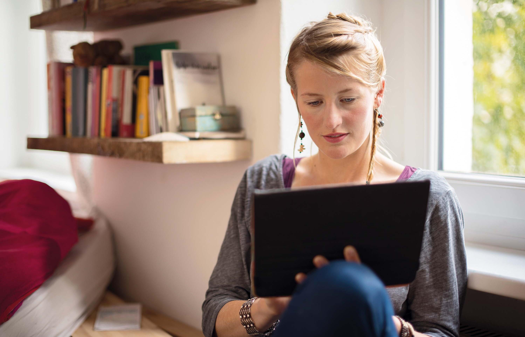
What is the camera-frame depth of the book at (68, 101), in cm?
172.7
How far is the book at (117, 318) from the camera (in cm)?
151.0
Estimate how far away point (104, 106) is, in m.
1.581
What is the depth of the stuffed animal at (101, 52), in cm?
162.4
